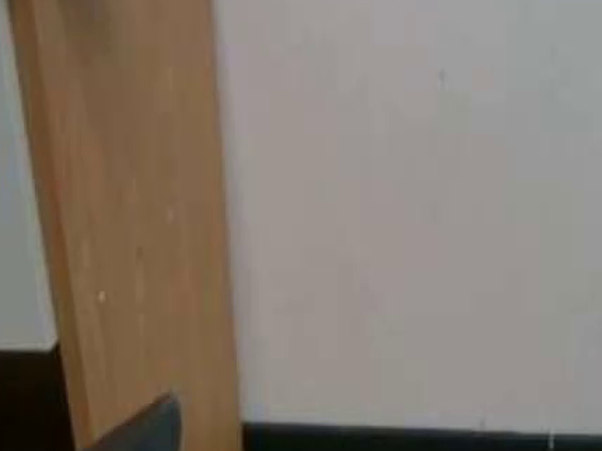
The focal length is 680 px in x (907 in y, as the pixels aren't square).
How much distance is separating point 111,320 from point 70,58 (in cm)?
12.6

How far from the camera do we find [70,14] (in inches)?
17.03

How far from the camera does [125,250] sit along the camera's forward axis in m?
0.49

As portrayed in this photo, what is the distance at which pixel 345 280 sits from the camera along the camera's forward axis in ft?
2.58

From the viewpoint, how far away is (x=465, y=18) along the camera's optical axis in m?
0.70

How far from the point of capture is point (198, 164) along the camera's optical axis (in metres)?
0.66

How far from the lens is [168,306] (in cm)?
56.9

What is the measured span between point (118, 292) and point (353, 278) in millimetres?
351

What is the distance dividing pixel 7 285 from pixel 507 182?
50.3cm

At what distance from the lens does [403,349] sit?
0.80 m

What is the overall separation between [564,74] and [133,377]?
481mm

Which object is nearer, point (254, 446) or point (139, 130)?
point (139, 130)

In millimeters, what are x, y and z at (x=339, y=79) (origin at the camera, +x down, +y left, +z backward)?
(-113, -43, -728)

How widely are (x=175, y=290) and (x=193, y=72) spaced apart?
0.534 feet

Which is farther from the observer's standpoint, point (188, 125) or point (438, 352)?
point (438, 352)

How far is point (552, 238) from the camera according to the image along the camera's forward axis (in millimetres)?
740

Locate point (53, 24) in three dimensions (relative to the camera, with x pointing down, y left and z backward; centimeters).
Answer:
(-8.1, 13.4, -41.2)

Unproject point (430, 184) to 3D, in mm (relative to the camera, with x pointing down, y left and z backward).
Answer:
(-34, -143, -744)

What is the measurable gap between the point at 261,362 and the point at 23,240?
43.8 cm

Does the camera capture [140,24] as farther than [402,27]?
No

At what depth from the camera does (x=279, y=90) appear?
740 mm
